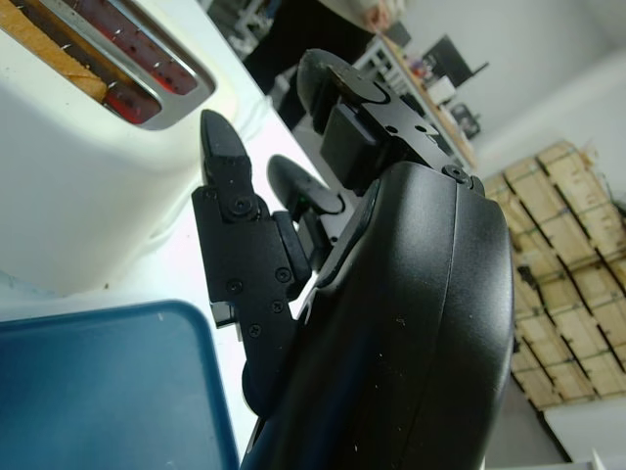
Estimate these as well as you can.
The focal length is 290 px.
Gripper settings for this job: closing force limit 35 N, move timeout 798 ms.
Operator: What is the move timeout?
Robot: 798 ms
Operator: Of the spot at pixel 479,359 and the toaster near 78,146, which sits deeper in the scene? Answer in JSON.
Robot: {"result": "toaster near 78,146"}
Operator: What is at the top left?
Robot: a white toaster
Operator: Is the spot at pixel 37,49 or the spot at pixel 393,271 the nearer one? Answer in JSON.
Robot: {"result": "spot at pixel 393,271"}
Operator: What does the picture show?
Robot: A black robot gripper is held over a white table beside a toaster with bread in it and a blue tray, with a room in the background.
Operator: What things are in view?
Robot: toaster, bread, blue tray, black gripper, white table, person, monitor
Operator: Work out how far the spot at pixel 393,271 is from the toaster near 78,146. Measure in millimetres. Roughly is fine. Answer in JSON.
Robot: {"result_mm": 128}
